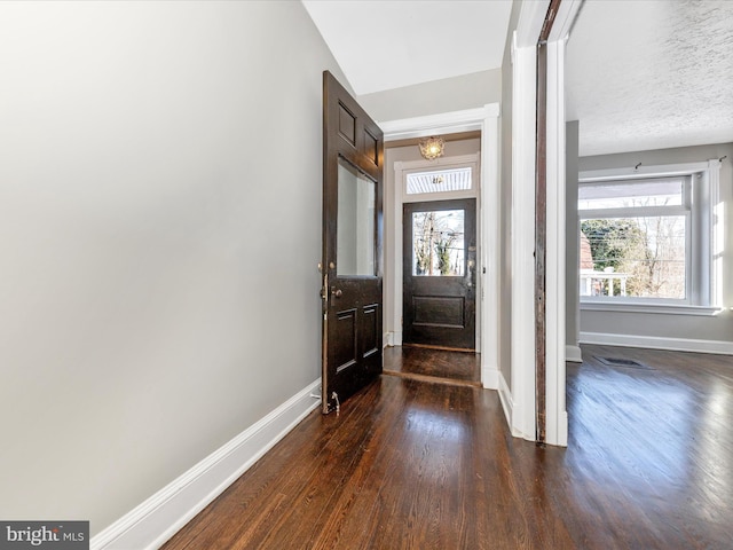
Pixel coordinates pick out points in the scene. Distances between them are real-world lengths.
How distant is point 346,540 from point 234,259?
1.19 meters

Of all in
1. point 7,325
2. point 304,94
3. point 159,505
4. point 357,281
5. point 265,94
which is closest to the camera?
point 7,325

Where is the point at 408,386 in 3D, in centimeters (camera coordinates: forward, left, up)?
(258, -35, -94)

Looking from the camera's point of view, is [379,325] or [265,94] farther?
[379,325]

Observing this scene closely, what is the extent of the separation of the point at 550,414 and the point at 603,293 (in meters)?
3.61

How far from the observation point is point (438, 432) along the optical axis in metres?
1.82

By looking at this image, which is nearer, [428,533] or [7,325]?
[7,325]

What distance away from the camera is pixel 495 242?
2539 mm

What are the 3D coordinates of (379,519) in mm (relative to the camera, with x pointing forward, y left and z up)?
(1153, -50, -921)

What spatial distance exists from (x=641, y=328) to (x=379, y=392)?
155 inches

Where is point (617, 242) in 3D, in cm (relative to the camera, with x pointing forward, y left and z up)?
(431, -354, 46)

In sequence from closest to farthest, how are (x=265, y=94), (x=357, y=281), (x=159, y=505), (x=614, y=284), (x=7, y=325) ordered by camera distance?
(x=7, y=325) < (x=159, y=505) < (x=265, y=94) < (x=357, y=281) < (x=614, y=284)

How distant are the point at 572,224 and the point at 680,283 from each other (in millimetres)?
1946

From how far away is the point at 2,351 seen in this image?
73cm

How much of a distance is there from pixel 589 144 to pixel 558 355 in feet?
12.0

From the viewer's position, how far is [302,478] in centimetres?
139

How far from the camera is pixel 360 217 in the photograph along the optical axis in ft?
8.69

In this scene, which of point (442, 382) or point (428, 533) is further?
point (442, 382)

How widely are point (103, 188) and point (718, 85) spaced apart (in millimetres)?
4515

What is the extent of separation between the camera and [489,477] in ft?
4.60

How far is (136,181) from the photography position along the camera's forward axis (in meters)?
1.02

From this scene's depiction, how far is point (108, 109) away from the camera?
0.94m

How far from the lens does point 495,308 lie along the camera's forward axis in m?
2.58
